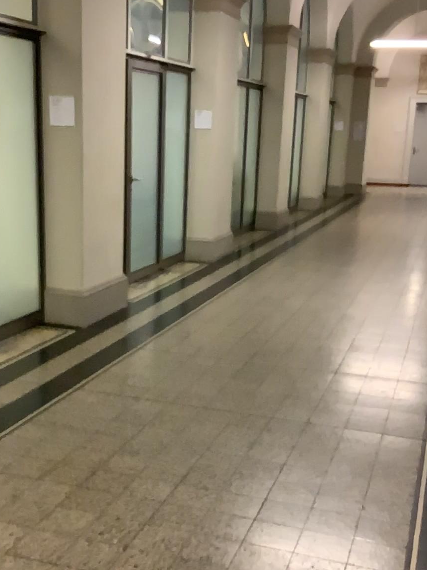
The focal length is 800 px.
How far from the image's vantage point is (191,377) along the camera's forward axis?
4.94 m

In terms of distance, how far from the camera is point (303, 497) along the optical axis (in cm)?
344

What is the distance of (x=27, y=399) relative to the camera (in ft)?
14.6

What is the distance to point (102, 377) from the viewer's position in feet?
16.0

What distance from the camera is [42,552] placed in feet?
9.48

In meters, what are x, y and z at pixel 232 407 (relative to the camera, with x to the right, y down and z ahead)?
(0.11, 0.69, 4.48)

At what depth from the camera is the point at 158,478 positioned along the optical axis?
3.57m

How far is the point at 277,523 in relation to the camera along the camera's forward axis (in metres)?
3.20

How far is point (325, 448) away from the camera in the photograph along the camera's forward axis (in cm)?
398

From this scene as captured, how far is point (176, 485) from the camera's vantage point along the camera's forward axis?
350cm
